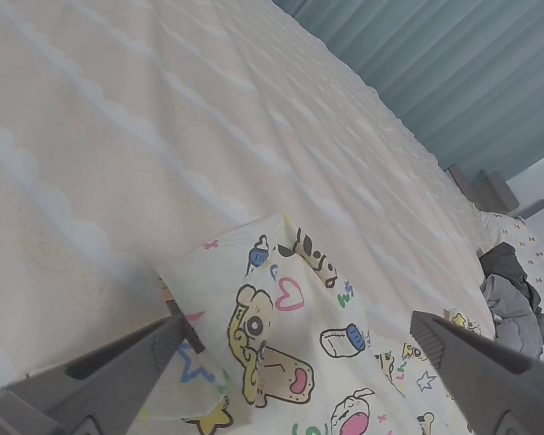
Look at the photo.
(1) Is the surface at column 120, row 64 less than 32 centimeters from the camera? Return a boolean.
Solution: true
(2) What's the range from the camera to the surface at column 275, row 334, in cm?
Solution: About 13.5 centimeters.
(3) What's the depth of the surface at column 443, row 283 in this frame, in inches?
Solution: About 12.7 inches.
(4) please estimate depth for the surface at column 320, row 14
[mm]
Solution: It's roughly 839 millimeters from the lens.
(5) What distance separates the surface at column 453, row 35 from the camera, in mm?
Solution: Maybe 733 millimeters.
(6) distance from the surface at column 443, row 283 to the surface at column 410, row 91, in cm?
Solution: 109.4 centimeters
